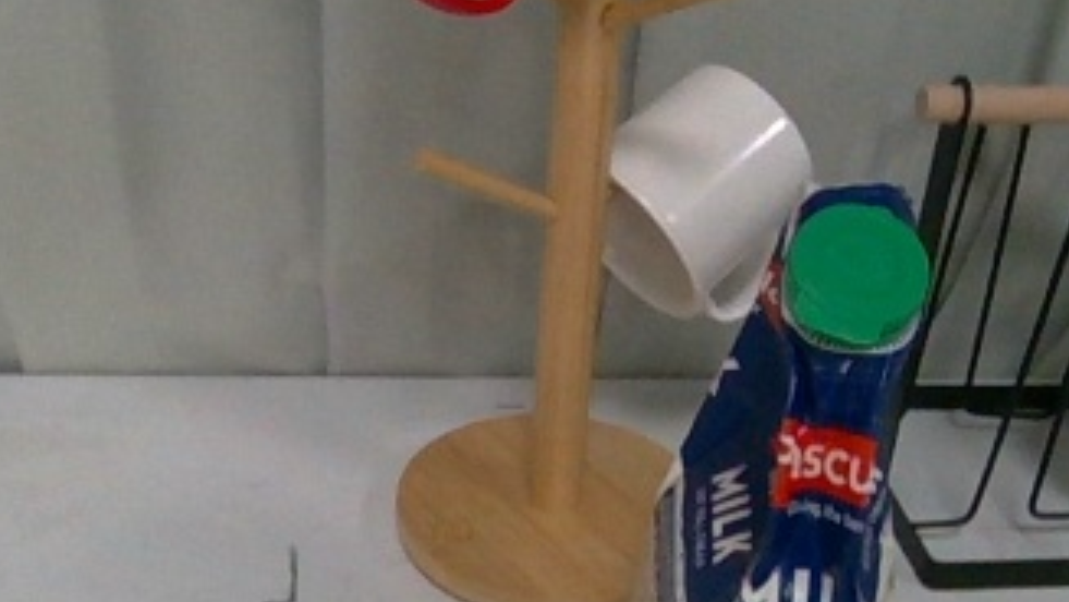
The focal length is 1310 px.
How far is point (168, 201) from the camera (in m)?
0.545
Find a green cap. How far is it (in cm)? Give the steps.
Position in the image: (858, 260)
Endpoints: (785, 261), (926, 289)
Apparent size = sqrt((926 - 785)**2 + (289 - 261)**2) = 144 px
Physical size ~ 2.9 cm
Distance = focal length * physical size / apparent size = 1310 * 2.9 / 144 = 26.4 cm
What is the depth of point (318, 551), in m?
0.511
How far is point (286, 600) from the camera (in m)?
0.486
